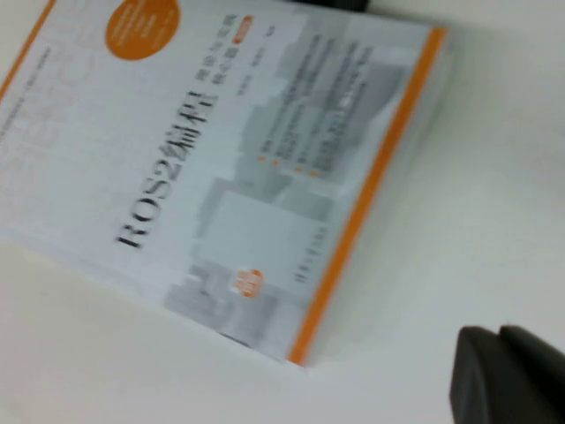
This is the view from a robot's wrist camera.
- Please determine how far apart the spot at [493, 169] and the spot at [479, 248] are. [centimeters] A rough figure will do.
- 5 centimeters
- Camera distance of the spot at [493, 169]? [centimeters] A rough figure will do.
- 30 centimeters
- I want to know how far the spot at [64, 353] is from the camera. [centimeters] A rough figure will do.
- 32 centimeters
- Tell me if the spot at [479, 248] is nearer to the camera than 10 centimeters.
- No
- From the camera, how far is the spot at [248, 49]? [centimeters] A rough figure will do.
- 30 centimeters
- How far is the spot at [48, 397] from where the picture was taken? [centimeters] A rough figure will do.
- 32 centimeters
